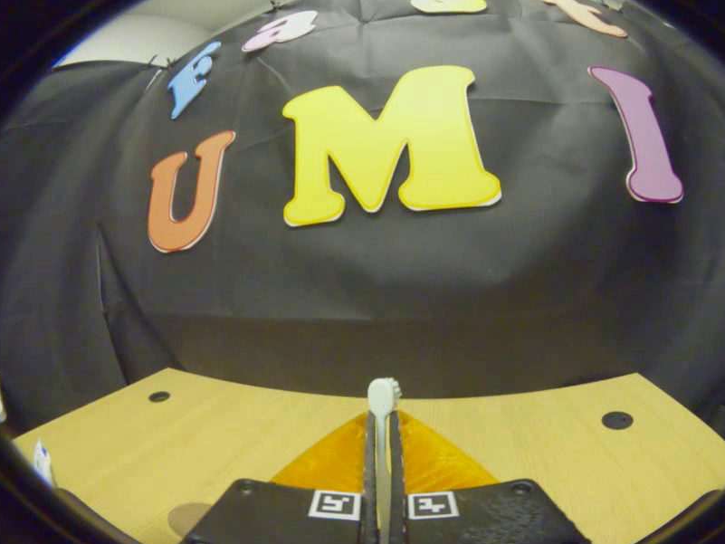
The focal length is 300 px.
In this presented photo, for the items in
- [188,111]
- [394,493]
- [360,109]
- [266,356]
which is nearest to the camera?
[394,493]

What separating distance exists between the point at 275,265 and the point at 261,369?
0.757ft

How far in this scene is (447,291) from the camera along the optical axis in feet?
1.34

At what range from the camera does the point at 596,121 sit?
0.29 m

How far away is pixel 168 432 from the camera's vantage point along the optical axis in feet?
1.12

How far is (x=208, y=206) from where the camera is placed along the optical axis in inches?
21.18

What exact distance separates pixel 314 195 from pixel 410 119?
21.6 cm

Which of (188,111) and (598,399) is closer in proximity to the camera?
(598,399)

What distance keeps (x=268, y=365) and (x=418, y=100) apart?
0.60 meters

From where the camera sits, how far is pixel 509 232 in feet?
1.24

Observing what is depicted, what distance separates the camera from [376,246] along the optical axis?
1.450 ft

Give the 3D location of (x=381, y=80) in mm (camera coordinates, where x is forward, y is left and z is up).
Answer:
(433, -24, 410)

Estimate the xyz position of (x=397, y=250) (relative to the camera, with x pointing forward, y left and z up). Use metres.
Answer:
(0.432, -0.052, 0.037)

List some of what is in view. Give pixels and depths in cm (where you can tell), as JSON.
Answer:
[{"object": "brown round coaster", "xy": [186, 518]}, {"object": "toothbrush", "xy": [383, 393], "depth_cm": 14.2}]

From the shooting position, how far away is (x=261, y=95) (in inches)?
20.01

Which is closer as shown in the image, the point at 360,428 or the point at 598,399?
the point at 360,428

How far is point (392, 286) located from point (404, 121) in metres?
0.31

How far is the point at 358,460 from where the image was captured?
0.300ft
